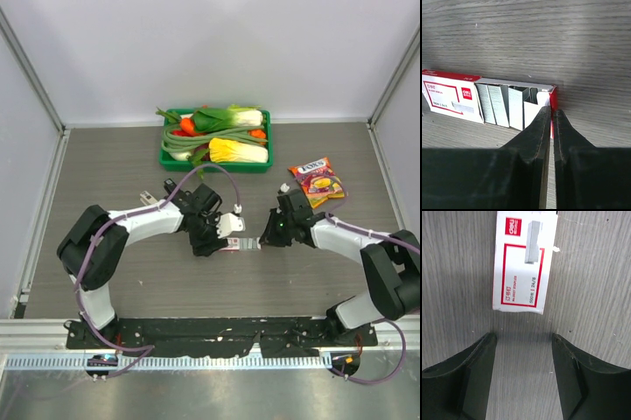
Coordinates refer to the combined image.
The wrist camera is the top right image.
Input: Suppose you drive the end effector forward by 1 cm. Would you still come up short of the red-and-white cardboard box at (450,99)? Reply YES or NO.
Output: YES
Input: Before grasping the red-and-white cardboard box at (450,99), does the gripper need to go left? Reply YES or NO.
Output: YES
